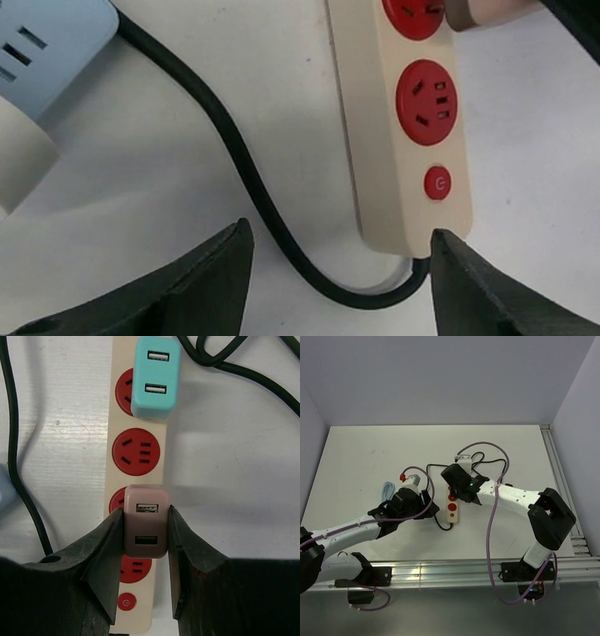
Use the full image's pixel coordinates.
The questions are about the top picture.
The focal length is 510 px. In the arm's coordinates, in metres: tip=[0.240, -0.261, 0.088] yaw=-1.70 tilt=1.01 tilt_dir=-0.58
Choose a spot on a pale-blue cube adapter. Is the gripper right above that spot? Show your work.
Pale-blue cube adapter: at (12, 18)
Spot straight below the gripper: (246, 217)
Offset right in the picture ≈ -0.081 m
Offset up in the picture ≈ 0.062 m
Picture right, in the arm's axes = (cos(yaw), sin(yaw)) = (cos(-1.70), sin(-1.70)) = (-0.129, -0.992)
Picture up, in the arm's axes = (-sin(yaw), cos(yaw)) = (0.992, -0.129)
Move = offset right × picture right + offset up × picture up = -0.081 × (-0.129, -0.992) + 0.062 × (0.992, -0.129) = (0.072, 0.072) m
Target = tip + move = (0.240, -0.261) + (0.072, 0.072) = (0.312, -0.189) m
Length of the move = √(0.072² + 0.072²) = 0.102 m
Lined up (within 0.02 m)? 0.102 ≥ 0.02, so no
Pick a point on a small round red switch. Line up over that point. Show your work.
Small round red switch: at (436, 182)
Spot straight below the gripper: (246, 217)
Offset right in the picture ≈ 0.075 m
Offset up in the picture ≈ 0.015 m
Picture right, in the arm's axes = (cos(yaw), sin(yaw)) = (cos(-1.70), sin(-1.70)) = (-0.129, -0.992)
Picture up, in the arm's axes = (-sin(yaw), cos(yaw)) = (0.992, -0.129)
Move = offset right × picture right + offset up × picture up = 0.075 × (-0.129, -0.992) + 0.015 × (0.992, -0.129) = (0.005, -0.076) m
Target = tip + move = (0.240, -0.261) + (0.005, -0.076) = (0.245, -0.337) m
Length of the move = √(0.005² + (-0.076)²) = 0.076 m
Already lined up (within 0.02 m)? 0.076 ≥ 0.02, so no
